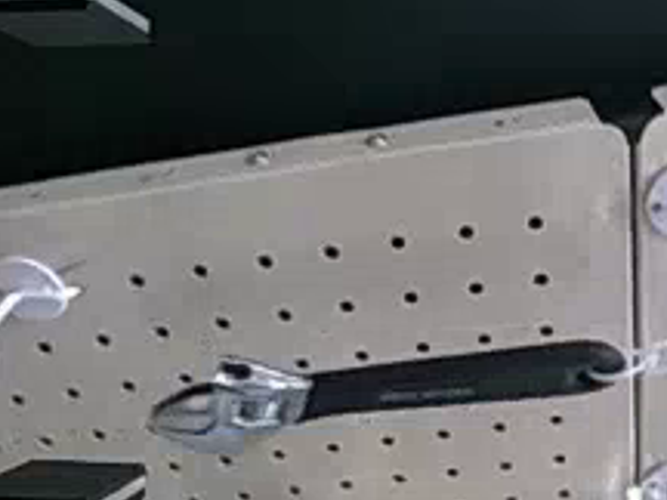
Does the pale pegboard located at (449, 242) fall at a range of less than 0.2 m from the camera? No
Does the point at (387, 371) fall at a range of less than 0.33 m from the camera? Yes
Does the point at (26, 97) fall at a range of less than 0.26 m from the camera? No
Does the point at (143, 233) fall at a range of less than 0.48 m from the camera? Yes
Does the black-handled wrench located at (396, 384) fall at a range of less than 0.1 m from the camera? No
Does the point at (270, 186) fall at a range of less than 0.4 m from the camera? Yes
